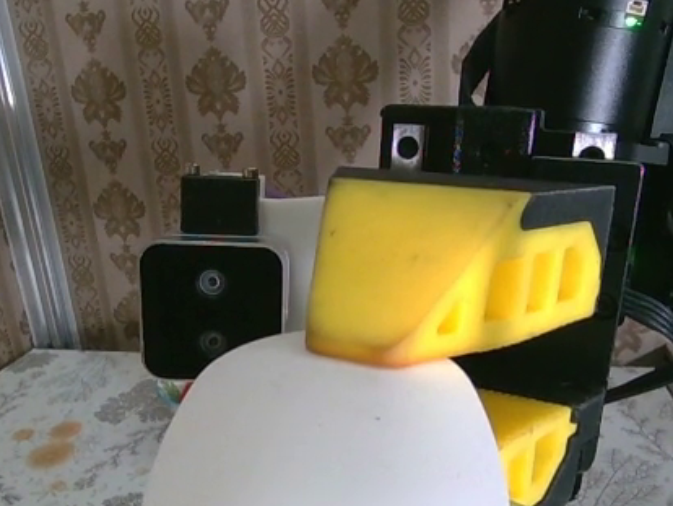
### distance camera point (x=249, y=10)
66.5 centimeters

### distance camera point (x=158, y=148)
72.5 centimeters

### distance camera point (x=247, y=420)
7.4 centimeters

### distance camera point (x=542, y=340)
15.2 centimeters

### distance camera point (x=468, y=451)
7.1 centimeters

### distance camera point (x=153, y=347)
18.0 centimeters

